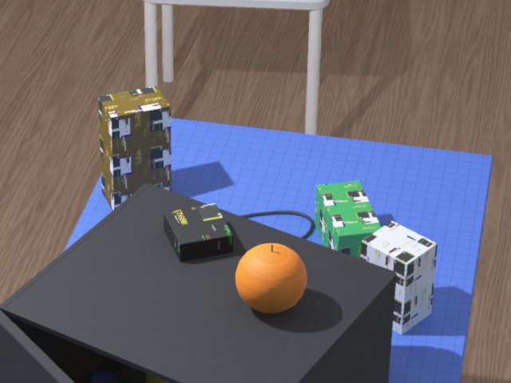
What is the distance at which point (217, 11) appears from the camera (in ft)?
16.05

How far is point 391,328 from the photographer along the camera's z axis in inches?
86.26

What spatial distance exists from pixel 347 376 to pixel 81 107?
245.1 cm

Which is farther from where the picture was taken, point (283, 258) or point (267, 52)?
point (267, 52)

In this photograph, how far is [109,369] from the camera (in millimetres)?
2322

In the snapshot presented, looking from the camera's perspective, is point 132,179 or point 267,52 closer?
point 132,179

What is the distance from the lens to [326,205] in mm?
2537

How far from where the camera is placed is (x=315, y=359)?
6.585 feet

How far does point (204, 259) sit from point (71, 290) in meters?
0.17

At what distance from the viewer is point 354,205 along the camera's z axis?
2.54 meters

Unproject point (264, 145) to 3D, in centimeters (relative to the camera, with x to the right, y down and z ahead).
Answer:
(1.5, -7.3, 279.9)

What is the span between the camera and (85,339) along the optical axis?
2.03 metres

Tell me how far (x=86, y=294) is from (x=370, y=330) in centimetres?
34.6

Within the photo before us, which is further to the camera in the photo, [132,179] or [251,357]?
[132,179]

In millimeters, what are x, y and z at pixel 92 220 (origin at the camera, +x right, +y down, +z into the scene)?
(-244, 43, 2617)

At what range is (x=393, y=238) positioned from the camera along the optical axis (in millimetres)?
2383

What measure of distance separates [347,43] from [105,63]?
65.9cm
